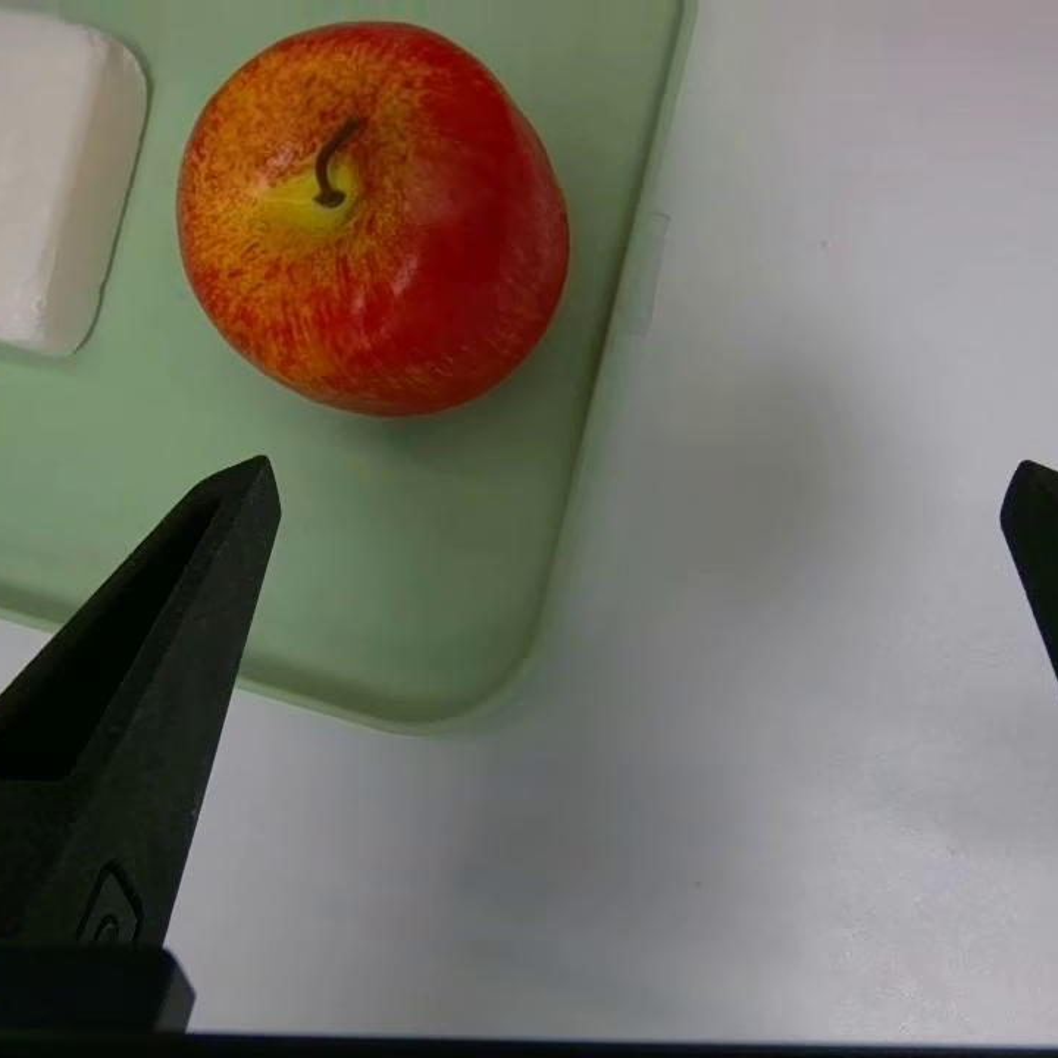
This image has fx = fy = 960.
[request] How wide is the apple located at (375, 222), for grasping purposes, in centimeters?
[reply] approx. 7.4 centimeters
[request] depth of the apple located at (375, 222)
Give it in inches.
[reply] approx. 7.0 inches
